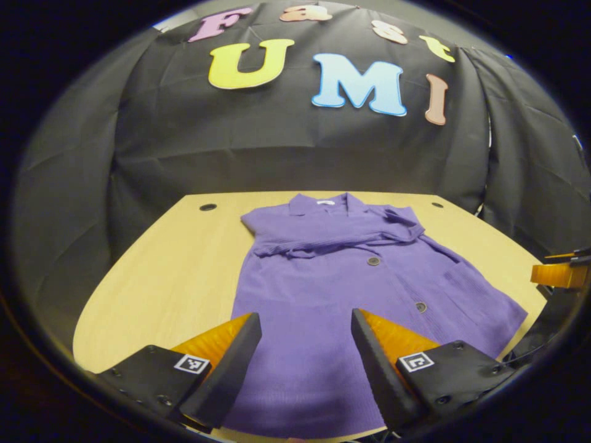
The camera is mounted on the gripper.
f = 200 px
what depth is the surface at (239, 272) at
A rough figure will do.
0.34 m from the camera.
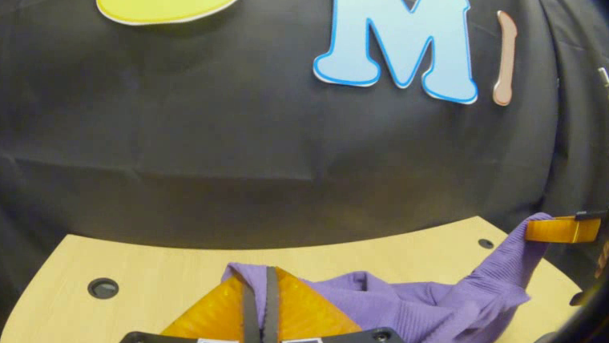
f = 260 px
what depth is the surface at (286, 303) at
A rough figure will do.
0.10 m from the camera.
